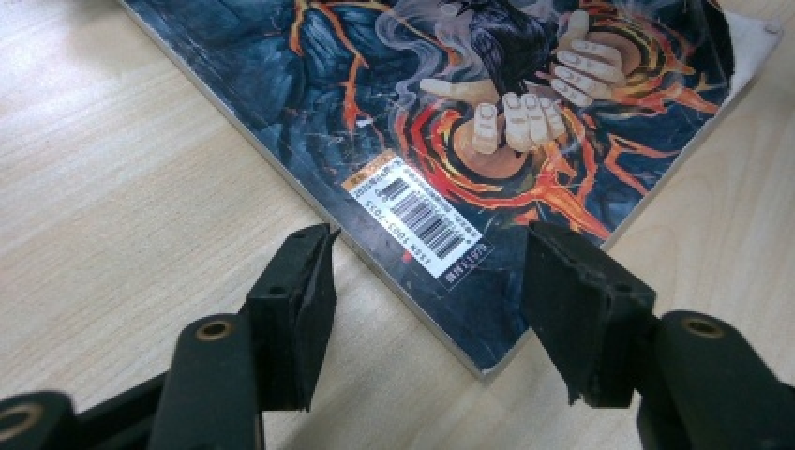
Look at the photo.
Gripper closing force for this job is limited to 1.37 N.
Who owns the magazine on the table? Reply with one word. Unknown
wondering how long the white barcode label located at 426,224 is 0.041m
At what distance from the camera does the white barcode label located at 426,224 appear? 0.122m
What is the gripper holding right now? The gripper doesn't appear to be holding anything; its jaws are open.
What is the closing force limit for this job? The closing force is limited to 1.37 N.
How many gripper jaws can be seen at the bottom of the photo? Two jaws
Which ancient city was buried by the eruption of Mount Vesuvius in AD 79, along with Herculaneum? Pompeii
